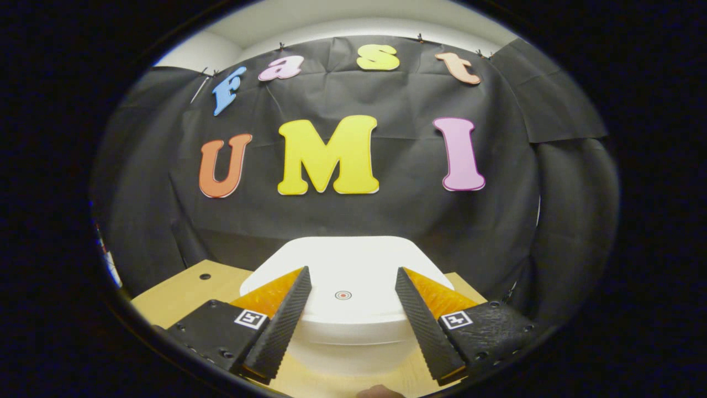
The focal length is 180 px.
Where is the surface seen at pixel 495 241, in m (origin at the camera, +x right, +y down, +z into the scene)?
(0.572, 0.170, 0.537)

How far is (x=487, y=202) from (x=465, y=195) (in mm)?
114

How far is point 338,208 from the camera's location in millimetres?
581

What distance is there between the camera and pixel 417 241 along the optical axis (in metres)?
0.566

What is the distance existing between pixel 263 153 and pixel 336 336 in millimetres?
674

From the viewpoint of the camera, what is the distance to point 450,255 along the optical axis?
573 mm

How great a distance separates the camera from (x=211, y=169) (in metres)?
0.569

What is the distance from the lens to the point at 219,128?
22.04 inches

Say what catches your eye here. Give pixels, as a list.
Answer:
- lid [359, 251]

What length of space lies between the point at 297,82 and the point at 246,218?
676mm

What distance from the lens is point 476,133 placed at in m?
0.483

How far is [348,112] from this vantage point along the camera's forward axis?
0.546 metres

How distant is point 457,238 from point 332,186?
1.614 ft

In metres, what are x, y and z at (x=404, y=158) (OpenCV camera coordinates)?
(0.159, -0.172, 0.546)

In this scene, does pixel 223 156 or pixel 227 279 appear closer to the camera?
pixel 227 279

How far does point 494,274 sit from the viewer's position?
54.7 centimetres
